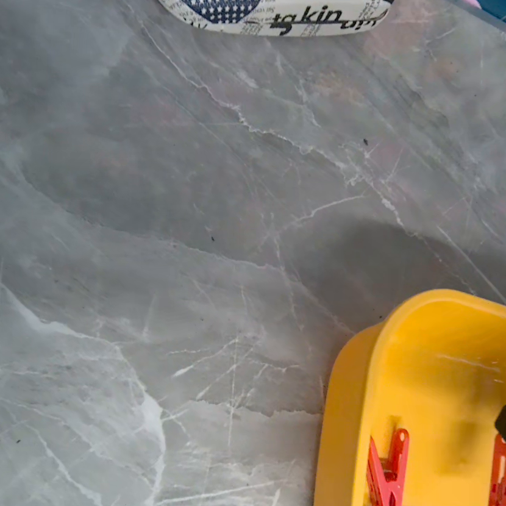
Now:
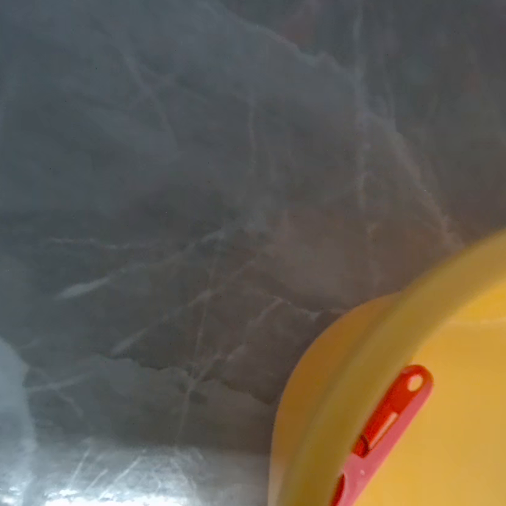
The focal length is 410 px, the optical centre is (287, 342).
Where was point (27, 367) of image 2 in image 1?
[162, 409]
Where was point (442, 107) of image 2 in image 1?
[321, 272]
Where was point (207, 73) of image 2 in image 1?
[223, 280]
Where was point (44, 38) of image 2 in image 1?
[165, 281]
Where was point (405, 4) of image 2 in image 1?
[295, 240]
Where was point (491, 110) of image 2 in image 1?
[343, 269]
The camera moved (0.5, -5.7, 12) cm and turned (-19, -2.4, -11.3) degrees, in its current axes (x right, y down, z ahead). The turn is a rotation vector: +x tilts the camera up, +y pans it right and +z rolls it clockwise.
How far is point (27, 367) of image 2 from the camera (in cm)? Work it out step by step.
In image 1: (162, 409)
Lens distortion: small
Corrected for the turn = (162, 409) rotated by (19, 2.4, 11.3) degrees = (182, 248)
Disparity in x = 182 - 27 = 155 px
Pixels from centre = 182 - 287 = -105 px
Depth = (focal length * move right - pixels from centre * move ahead) / disparity = (410 * 0.5 - (-105) * 12) / 155 = (205 - (-1260)) / 155 = 1465 / 155 = 9.5 cm
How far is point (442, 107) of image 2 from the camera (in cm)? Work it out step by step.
In image 1: (321, 272)
Lens distortion: small, but non-square pixels can throw off triangulation
Depth by eye ~ 11.1 cm
